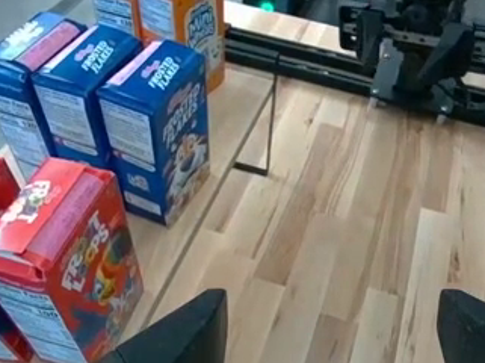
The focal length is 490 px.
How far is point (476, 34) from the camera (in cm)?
51.9
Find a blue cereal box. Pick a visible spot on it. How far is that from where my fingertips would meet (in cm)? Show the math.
Where the fingertips would meet: at (340, 313), depth ≈ 11.0 cm
Blue cereal box: at (156, 93), depth ≈ 31.4 cm
Ahead = object depth - fingertip depth = 31.4 - 11.0 = 20.4 cm
Right of the fingertips ≈ -9.9 cm
Down from the fingertips ≈ -10.6 cm
Total distance = sqrt(ahead^2 + right^2 + down^2) = sqrt(20.4^2 + (-9.9)^2 + (-10.6)^2) = 25.0 cm
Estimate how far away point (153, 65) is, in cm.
32.8
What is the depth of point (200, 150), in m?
0.400
